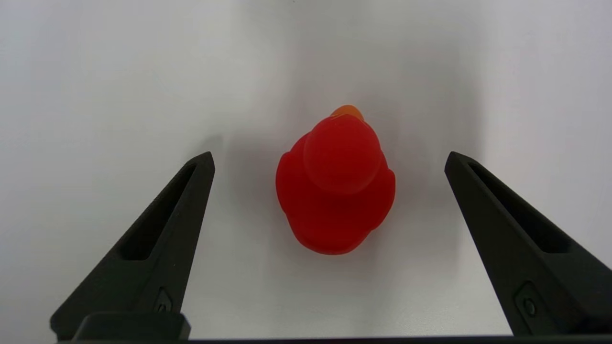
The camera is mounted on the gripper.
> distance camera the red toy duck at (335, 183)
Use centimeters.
That's 10.2 centimeters.
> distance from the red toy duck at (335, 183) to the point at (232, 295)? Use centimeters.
approx 7.5 centimeters
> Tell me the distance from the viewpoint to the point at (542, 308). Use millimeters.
Around 72 millimeters.
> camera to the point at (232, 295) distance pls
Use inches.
5.4 inches.
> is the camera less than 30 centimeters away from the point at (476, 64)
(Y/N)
Y
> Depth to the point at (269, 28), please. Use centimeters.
Roughly 15.5 centimeters.
